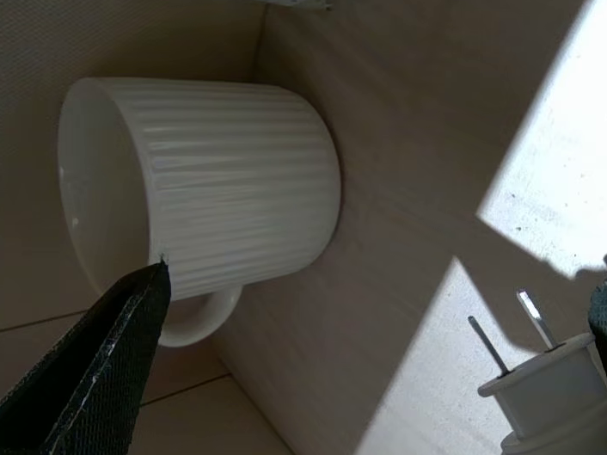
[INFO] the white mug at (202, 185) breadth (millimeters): 119
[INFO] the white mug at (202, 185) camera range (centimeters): 20.5
